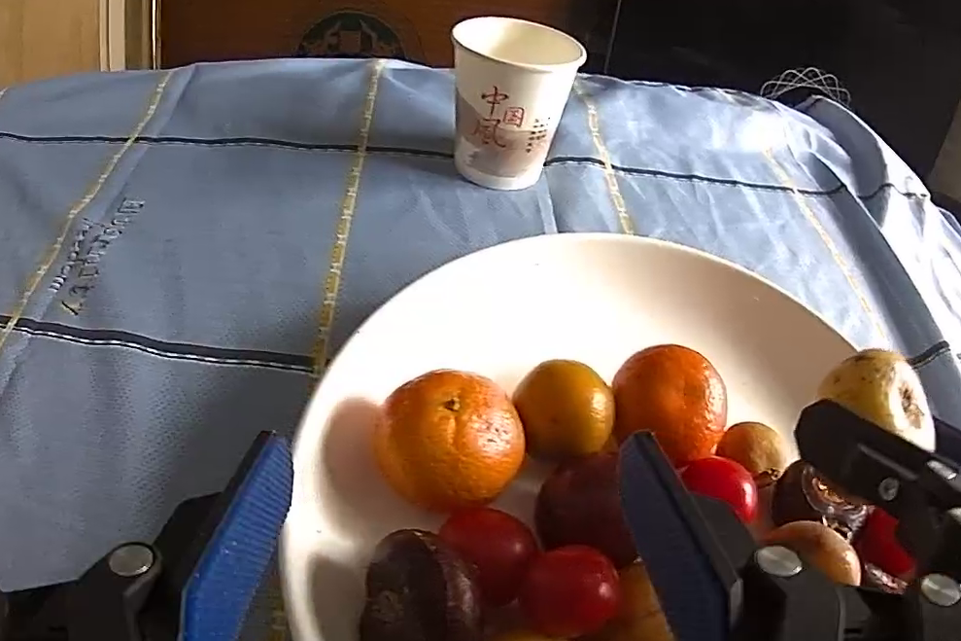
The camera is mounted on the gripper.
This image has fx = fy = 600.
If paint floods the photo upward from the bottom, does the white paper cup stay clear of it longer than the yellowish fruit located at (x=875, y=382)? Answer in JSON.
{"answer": "yes"}
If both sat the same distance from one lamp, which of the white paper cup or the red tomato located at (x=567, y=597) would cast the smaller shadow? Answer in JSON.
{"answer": "the red tomato"}
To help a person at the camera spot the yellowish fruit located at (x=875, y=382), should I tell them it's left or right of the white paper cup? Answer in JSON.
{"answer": "right"}
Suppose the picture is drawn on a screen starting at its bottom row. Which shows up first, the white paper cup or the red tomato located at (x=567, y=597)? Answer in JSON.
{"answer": "the red tomato"}
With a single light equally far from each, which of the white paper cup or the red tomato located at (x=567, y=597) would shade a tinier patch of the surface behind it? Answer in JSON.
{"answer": "the red tomato"}
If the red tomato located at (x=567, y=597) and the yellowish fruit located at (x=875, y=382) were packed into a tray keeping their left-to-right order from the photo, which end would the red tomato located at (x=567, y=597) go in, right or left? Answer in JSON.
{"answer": "left"}
